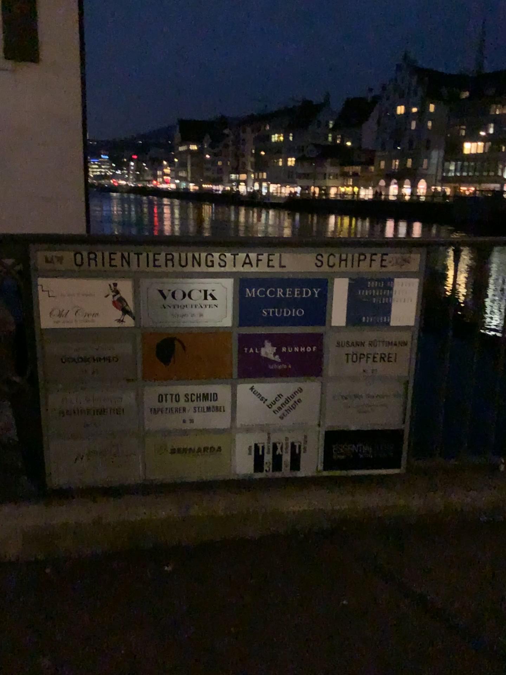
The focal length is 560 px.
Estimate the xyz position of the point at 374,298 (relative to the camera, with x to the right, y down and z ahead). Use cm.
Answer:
(46, -12, 209)

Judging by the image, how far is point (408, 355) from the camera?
219 cm

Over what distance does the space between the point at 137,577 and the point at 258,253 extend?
4.01ft

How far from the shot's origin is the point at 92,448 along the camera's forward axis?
2100 mm

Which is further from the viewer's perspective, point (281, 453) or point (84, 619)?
point (281, 453)

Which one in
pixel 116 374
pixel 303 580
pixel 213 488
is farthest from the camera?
pixel 213 488

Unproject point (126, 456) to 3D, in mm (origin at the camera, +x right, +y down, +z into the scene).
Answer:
(-477, 479, 2123)

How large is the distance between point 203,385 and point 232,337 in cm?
21

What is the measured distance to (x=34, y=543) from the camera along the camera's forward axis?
2061 mm

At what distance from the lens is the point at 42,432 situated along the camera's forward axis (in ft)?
6.78

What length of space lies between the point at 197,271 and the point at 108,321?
366 millimetres

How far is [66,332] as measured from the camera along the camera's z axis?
1981 millimetres

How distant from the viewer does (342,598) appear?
1.84 meters

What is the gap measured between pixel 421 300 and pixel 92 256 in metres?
1.22

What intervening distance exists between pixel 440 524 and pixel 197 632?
1.05m

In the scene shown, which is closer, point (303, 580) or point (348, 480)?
point (303, 580)

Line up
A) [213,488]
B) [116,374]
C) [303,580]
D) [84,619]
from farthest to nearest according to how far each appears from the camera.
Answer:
[213,488] → [116,374] → [303,580] → [84,619]

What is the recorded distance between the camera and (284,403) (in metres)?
2.15

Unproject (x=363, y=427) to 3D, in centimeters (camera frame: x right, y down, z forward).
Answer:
(45, 39, 223)

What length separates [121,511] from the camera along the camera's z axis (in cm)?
211

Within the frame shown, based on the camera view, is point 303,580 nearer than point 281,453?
Yes

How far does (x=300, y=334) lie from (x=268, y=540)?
31.2 inches

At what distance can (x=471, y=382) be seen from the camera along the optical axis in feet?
7.52
